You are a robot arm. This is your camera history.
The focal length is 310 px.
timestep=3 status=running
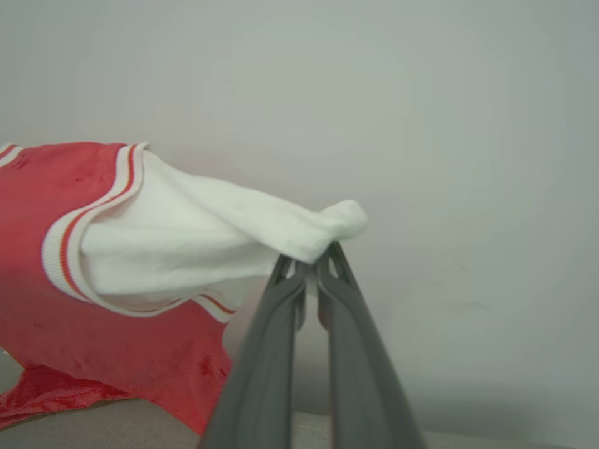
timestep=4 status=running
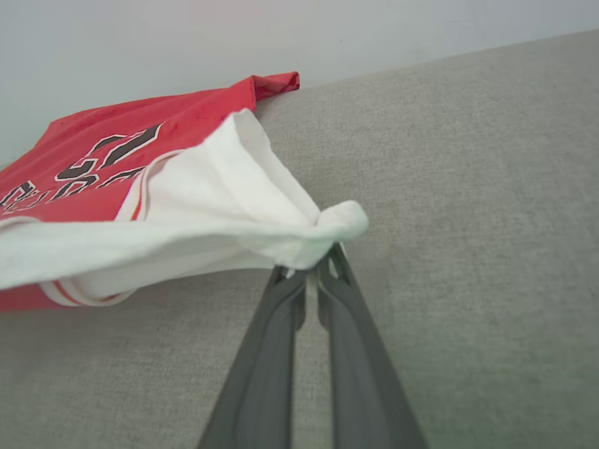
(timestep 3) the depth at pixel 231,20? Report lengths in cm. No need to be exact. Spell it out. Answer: twenty-two centimetres
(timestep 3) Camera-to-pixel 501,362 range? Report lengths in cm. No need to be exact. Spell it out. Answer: thirty-seven centimetres
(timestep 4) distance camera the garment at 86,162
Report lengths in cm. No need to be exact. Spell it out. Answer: twenty-nine centimetres
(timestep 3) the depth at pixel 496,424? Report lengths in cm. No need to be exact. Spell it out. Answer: forty-four centimetres
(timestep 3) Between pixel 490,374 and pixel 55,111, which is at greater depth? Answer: pixel 490,374
